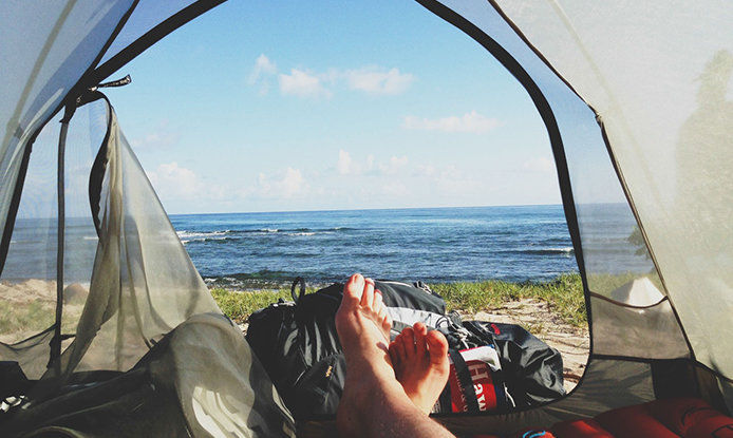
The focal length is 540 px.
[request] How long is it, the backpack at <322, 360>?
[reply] Probably 65.0 cm.
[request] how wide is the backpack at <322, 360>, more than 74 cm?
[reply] no
